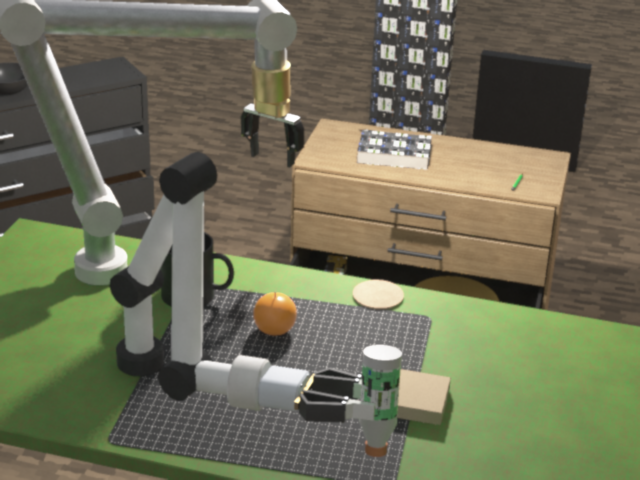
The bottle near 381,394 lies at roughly 1.71 meters from the camera.
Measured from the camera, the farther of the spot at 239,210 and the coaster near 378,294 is the spot at 239,210.
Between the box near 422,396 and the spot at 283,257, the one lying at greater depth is the spot at 283,257.
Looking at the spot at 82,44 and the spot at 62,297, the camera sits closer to the spot at 62,297.
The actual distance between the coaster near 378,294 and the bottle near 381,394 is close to 0.48 meters.
